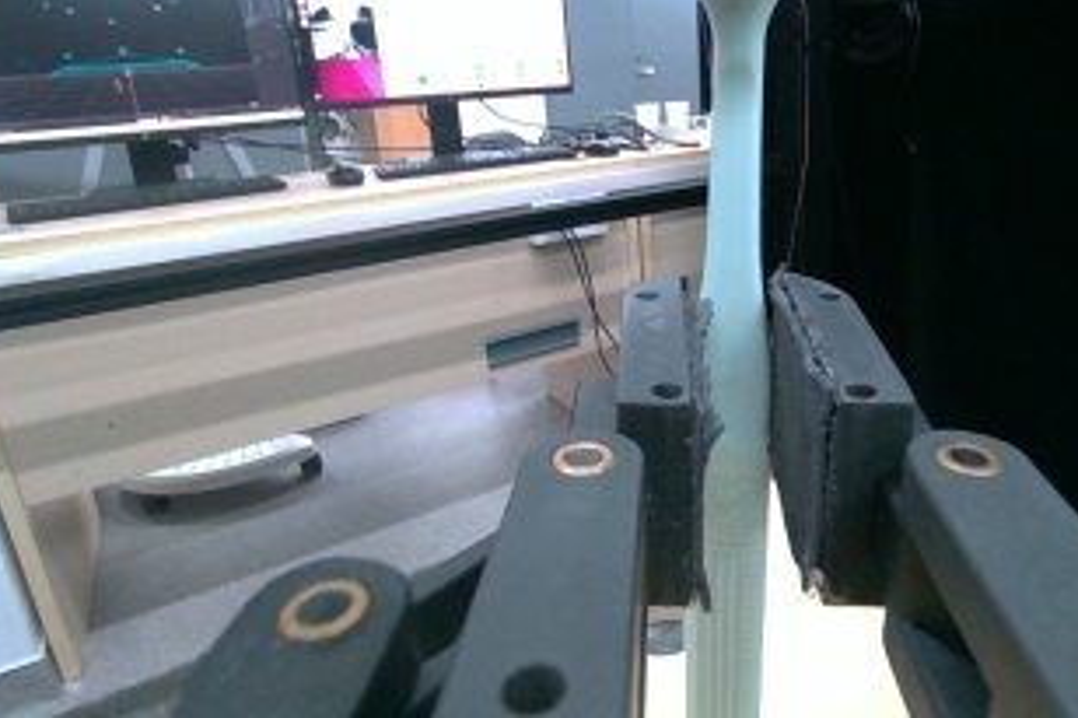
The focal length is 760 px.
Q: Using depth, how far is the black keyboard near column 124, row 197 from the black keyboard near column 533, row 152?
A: Best guess: 81 cm.
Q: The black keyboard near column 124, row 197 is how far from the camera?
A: Looks like 145 cm.
